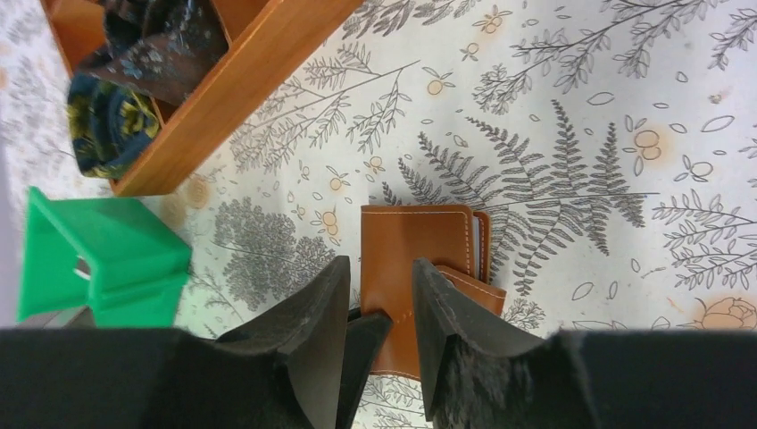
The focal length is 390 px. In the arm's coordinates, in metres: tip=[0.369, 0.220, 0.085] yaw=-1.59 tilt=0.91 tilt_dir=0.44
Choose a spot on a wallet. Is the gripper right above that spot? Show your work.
Wallet: pixel (437, 232)
Where the gripper would land: (441, 243)
Offset right in the picture ≈ -0.002 m
Offset up in the picture ≈ 0.006 m
Picture right, in the arm's axes = (cos(yaw), sin(yaw)) = (cos(-1.59), sin(-1.59)) = (-0.019, -1.000)
Picture up, in the arm's axes = (-sin(yaw), cos(yaw)) = (1.000, -0.019)
Move = offset right × picture right + offset up × picture up = -0.002 × (-0.019, -1.000) + 0.006 × (1.000, -0.019) = (0.006, 0.002) m
New position = tip + move = (0.369, 0.220) + (0.006, 0.002) = (0.375, 0.222) m
Distance to move = √(0.006² + 0.002²) = 0.006 m
Lined up (within 0.02 m)? 0.006 < 0.02, so yes
